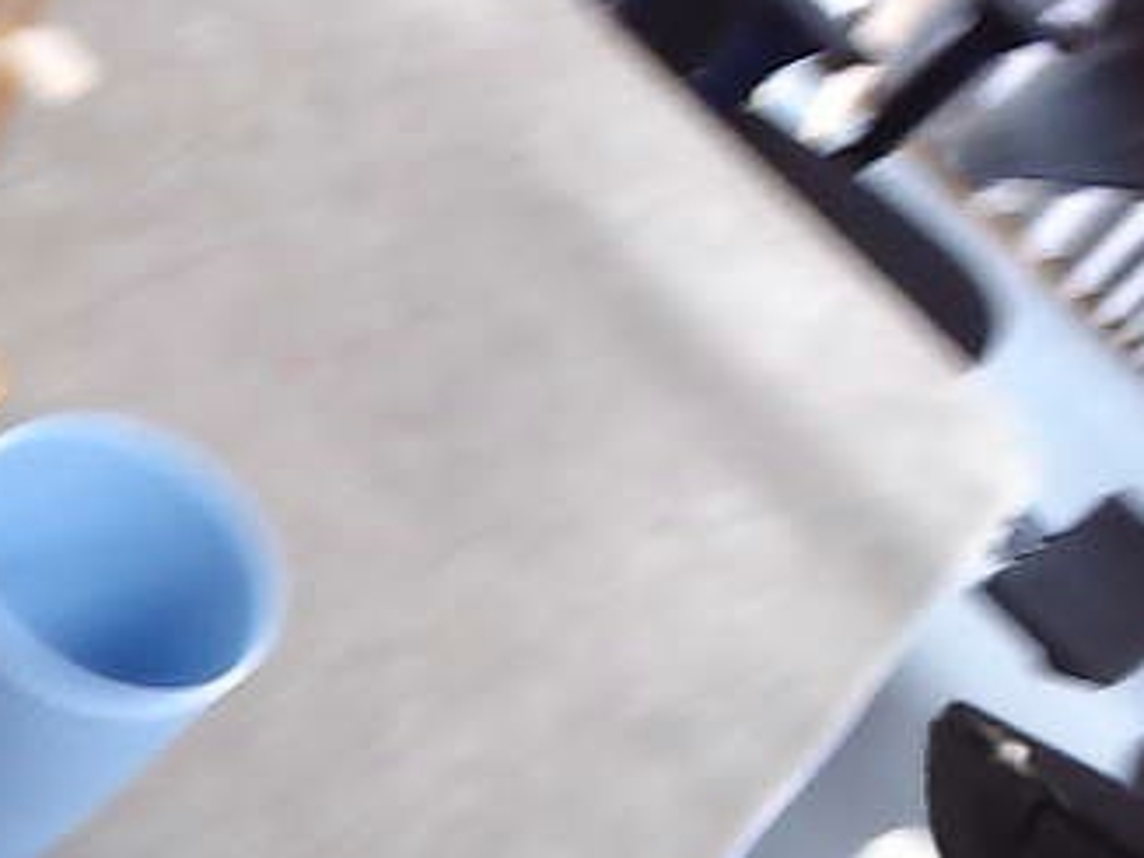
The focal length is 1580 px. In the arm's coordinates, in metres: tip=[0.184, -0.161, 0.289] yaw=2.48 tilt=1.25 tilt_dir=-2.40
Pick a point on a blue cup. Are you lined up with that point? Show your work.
Blue cup: at (103, 583)
Where the gripper would land, going straight down: below the picture
Error right in the picture ≈ 0.022 m
Error up in the picture ≈ 0.216 m
Picture right, in the arm's axes = (cos(yaw), sin(yaw)) = (cos(2.48), sin(2.48)) = (-0.789, 0.614)
Picture up, in the arm's axes = (-sin(yaw), cos(yaw)) = (-0.614, -0.789)
Move = error right × picture right + error up × picture up = 0.022 × (-0.789, 0.614) + 0.216 × (-0.614, -0.789) = (-0.150, -0.157) m
Target = tip + move = (0.184, -0.161) + (-0.150, -0.157) = (0.034, -0.318) m
Length of the move = √((-0.150)² + (-0.157)²) = 0.217 m
Lined up (within 0.02 m)? 0.217 ≥ 0.02, so no
